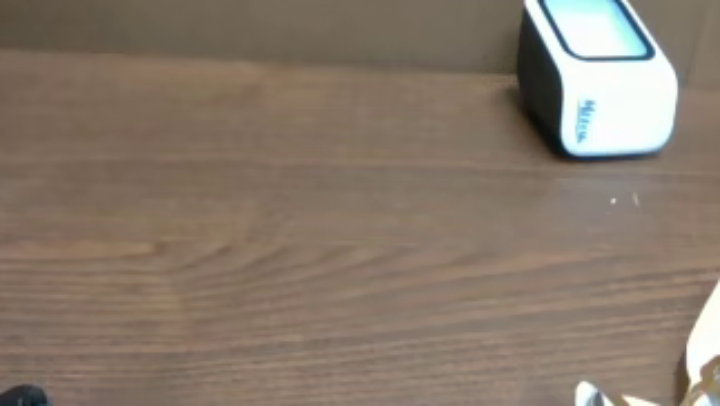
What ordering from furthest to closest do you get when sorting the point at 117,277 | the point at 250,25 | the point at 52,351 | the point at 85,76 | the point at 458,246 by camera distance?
the point at 250,25
the point at 85,76
the point at 458,246
the point at 117,277
the point at 52,351

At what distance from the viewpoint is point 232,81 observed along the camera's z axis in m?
0.58

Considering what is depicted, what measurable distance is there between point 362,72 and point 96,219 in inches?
10.42

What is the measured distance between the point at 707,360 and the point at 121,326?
0.27 meters

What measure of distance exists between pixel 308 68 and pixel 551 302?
0.32 metres

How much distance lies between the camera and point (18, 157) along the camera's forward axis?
1.541ft

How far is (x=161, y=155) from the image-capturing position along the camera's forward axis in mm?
479

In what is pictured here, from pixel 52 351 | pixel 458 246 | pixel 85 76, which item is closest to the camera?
pixel 52 351

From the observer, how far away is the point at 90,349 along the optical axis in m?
0.34

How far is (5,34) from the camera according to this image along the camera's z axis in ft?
2.05

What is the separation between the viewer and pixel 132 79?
0.57 m

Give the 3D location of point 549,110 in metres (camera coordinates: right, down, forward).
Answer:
(0.134, -0.065, 0.498)

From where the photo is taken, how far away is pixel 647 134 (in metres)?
0.49

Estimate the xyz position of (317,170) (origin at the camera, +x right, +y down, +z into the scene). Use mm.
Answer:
(-25, -21, 470)

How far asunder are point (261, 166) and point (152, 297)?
0.13m

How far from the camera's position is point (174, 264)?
0.39 metres

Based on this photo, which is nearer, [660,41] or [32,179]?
[32,179]

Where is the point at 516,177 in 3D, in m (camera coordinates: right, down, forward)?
(0.105, -0.017, 0.474)

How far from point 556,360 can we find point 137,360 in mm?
188

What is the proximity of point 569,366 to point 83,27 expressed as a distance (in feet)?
1.59

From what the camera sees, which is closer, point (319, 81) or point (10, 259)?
point (10, 259)

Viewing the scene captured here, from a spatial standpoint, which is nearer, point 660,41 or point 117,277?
point 117,277

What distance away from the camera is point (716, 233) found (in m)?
0.42
